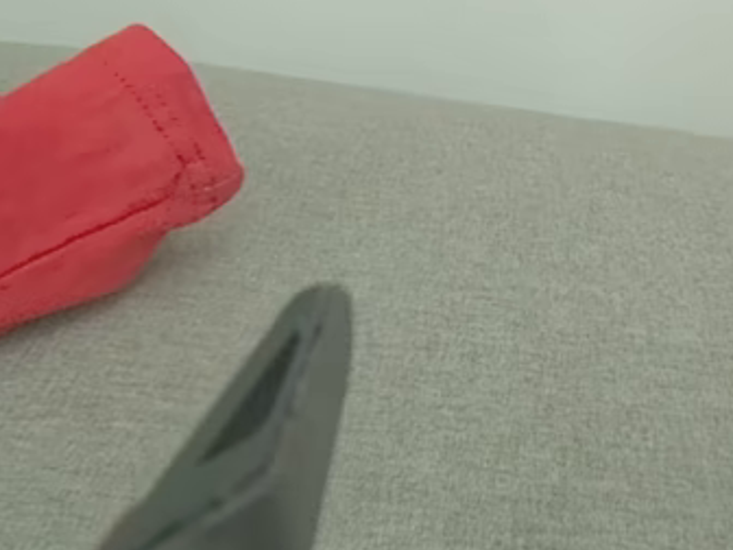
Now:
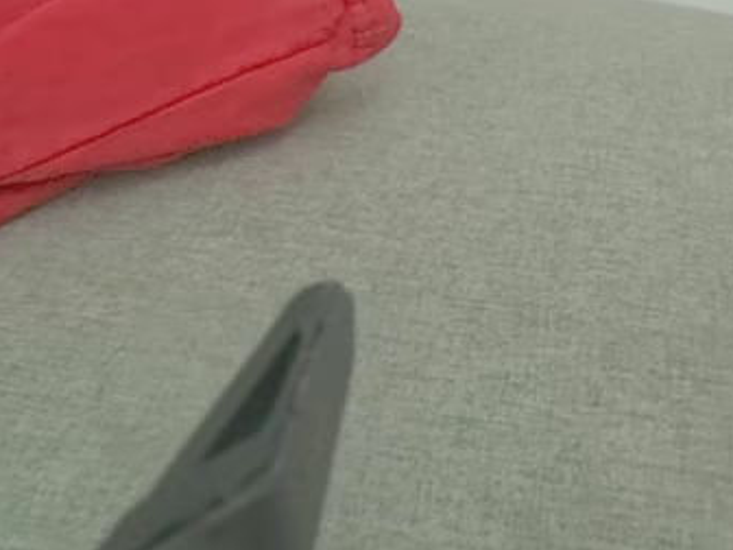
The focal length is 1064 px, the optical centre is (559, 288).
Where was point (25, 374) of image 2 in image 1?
out of view
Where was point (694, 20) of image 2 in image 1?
[562, 137]
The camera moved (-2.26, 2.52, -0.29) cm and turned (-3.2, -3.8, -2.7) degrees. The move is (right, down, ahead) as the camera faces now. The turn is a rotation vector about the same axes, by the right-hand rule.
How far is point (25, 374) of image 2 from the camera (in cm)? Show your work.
In image 1: out of view, so can't triangulate
Estimated depth ≈ 23.2 cm
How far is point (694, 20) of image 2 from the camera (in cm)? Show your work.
In image 1: (562, 137)
Lens distortion: small
Corrected for the turn = (562, 137) rotated by (3.2, 3.8, 2.7) degrees = (642, 77)
Parallax in y = 77 - 20 = 57 px
Pixels from centre = 77 - 288 = -211 px
Depth = (focal length × move down - pixels from centre × move ahead) / parallax = (1064 × 2.52 - (-211) × (-0.29)) / 57 = (2681.28 - 61.19) / 57 = 2620.09 / 57 = 46.0 cm
